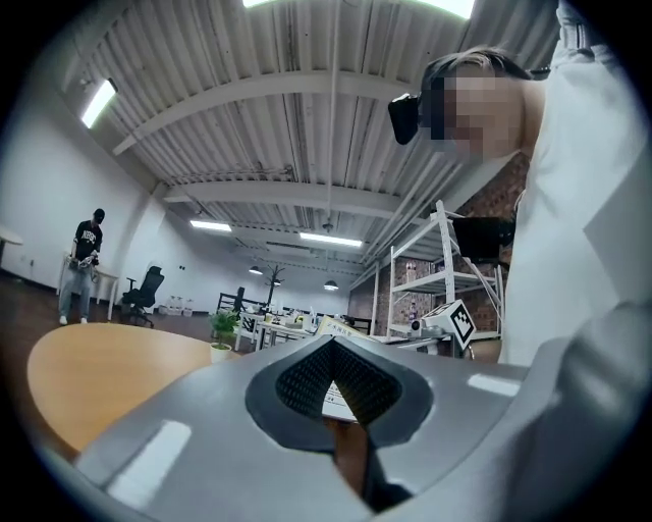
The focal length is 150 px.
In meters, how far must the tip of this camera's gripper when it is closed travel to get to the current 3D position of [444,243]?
1.25

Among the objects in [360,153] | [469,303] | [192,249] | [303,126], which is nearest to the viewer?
[469,303]

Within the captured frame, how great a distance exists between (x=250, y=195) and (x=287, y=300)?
11.147ft

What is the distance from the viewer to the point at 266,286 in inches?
188.81

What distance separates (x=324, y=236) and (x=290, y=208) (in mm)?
1018

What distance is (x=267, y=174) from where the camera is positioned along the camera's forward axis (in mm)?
2361

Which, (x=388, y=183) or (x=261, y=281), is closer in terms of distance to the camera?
(x=388, y=183)

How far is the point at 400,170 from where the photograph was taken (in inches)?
77.06

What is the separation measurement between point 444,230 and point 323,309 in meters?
4.32

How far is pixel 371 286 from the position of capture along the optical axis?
4868 mm

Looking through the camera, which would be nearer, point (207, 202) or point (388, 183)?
point (388, 183)

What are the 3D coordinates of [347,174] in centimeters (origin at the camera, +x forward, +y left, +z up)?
(219.8, -30.8, 131.1)

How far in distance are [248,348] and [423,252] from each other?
3676 millimetres

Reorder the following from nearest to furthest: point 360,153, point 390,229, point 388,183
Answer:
point 360,153 → point 388,183 → point 390,229

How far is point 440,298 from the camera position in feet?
5.84

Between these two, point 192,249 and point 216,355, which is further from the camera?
point 192,249

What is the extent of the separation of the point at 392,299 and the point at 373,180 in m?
1.82

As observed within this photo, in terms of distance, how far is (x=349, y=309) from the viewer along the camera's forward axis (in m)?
5.03

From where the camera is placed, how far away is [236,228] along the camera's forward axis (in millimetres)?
4242

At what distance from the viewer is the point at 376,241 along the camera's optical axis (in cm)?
317.6

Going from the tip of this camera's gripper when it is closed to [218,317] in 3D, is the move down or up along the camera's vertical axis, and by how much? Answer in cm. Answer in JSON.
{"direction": "down", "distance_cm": 24.3}

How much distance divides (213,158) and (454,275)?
141.80 inches

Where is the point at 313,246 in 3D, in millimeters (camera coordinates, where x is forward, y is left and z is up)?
(4236, 411, 363)

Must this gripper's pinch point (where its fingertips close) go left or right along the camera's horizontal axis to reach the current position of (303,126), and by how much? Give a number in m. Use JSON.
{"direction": "left", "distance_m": 0.317}

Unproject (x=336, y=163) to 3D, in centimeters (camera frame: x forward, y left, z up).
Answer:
(205.5, -12.8, 141.5)

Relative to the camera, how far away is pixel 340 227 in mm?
3786

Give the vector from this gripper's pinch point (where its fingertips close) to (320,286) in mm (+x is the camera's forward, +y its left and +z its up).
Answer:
(4809, 256, -850)
